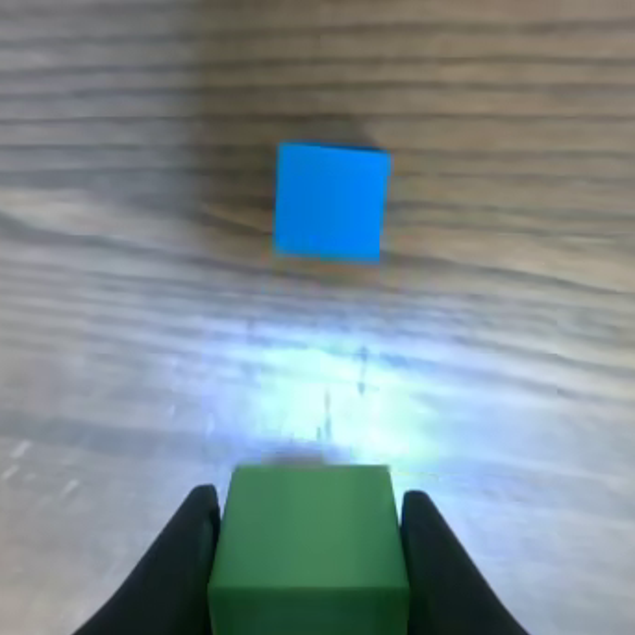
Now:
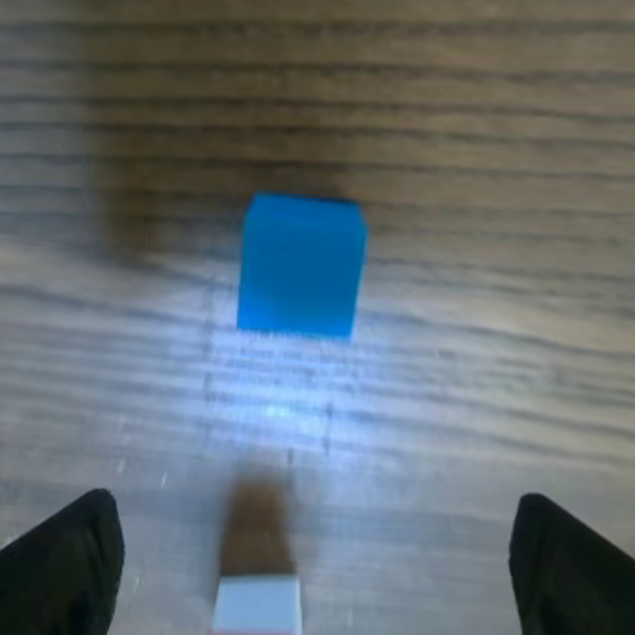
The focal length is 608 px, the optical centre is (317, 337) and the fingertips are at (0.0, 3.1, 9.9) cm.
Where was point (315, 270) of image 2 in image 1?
[344, 194]
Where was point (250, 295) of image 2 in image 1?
[287, 223]
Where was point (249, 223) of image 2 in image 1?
[281, 161]
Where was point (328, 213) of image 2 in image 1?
[356, 156]
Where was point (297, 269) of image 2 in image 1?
[327, 194]
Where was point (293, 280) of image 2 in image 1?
[324, 204]
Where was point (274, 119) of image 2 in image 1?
[309, 77]
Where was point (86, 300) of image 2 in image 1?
[146, 249]
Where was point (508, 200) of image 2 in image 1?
[526, 144]
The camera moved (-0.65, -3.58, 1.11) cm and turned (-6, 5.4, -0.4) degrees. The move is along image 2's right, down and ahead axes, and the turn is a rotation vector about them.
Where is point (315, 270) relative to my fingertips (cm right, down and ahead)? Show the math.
Match in image 1: (344, 194)
Lens distortion: small
With the camera's turn undone = (344, 194) rotated by (6, -5.4, 0.4) degrees = (288, 125)
Parallax in y = 125 - 270 = -145 px
Pixels from centre = 125 - 337 = -212 px
Depth = (focal length * move down - pixels from centre * move ahead) / parallax = (608 * (-3.58) - (-212) * 1.11) / (-145) = (-2176.64 - (-235.32)) / (-145) = -1941.32 / (-145) = 13.4 cm
Right of the camera = (x - centre x) * depth / focal length = (315 - 317) * 13.4 / 608 = 0.0 cm
Down from the camera = (y - centre y) * depth / focal length = (270 - 337) * 13.4 / 608 = -1.5 cm
Offset = (right, down, depth) - fingertips = (0.0, -1.5, 13.4) - (0.0, 3.1, 9.9) = (0.0, -4.6, 3.5) cm
Between the fingers? no
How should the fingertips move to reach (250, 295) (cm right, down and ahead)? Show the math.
Match in image 1: (287, 223)
Lens distortion: small
With the camera's turn undone = (287, 223) rotated by (6, -5.4, 0.4) degrees = (229, 154)
Parallax in y = 154 - 295 = -141 px
Pixels from centre = 154 - 337 = -183 px
Depth = (focal length * move down - pixels from centre * move ahead) / parallax = (608 * (-3.58) - (-183) * 1.11) / (-141) = (-2176.64 - (-203.13)) / (-141) = -1973.51 / (-141) = 14.0 cm
Right of the camera = (x - centre x) * depth / focal length = (250 - 317) * 14.0 / 608 = -1.5 cm
Down from the camera = (y - centre y) * depth / focal length = (295 - 337) * 14.0 / 608 = -1.0 cm
Offset = (right, down, depth) - fingertips = (-1.5, -1.0, 14.0) - (0.0, 3.1, 9.9) = (-1.5, -4.1, 4.1) cm
Between the fingers? no
